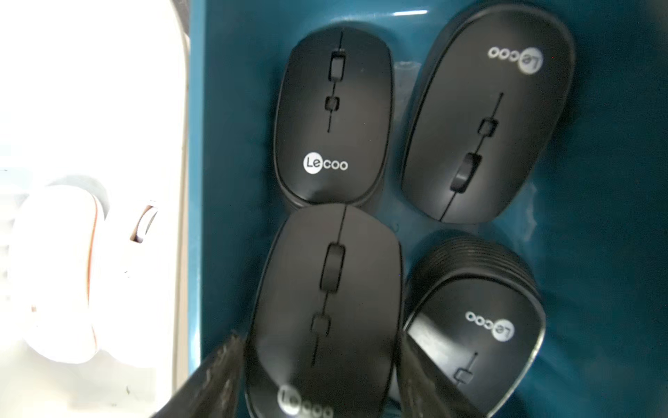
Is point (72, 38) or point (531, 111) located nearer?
point (531, 111)

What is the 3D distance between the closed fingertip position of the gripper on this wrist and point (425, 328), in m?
0.05

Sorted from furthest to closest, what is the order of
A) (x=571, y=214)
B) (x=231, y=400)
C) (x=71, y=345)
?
(x=71, y=345) > (x=571, y=214) > (x=231, y=400)

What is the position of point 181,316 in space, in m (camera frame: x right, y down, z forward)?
(-0.051, 0.036, 0.085)

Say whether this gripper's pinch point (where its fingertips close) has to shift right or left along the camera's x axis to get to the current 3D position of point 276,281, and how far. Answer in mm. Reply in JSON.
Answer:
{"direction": "left", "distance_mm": 18}

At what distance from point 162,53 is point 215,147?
32mm

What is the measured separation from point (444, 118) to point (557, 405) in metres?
0.13

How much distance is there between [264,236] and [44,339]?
15.1 cm

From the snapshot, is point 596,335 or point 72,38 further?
point 72,38

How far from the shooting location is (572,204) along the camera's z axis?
104 millimetres

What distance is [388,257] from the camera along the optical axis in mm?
87

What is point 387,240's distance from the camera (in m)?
0.09

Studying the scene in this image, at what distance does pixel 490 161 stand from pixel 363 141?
5.5 cm

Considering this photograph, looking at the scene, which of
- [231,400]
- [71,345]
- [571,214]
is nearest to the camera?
[231,400]

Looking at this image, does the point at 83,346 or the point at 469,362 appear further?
the point at 83,346

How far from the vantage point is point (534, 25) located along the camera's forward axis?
0.09 metres

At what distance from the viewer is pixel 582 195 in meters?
0.10

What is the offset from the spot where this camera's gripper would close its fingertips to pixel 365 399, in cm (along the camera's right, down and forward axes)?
(1.4, 1.0, -1.6)

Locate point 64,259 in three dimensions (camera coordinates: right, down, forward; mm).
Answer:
(-151, 28, 138)

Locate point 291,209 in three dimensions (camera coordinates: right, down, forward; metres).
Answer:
(-0.015, 0.000, 0.118)

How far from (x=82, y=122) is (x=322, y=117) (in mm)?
162

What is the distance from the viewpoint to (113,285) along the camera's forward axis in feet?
0.39

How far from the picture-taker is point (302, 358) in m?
0.08

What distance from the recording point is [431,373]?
6.7 centimetres

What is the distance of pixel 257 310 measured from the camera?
0.09m

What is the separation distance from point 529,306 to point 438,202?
5.5 cm

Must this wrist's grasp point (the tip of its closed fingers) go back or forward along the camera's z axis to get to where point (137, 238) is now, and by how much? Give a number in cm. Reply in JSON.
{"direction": "forward", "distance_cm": 2.8}
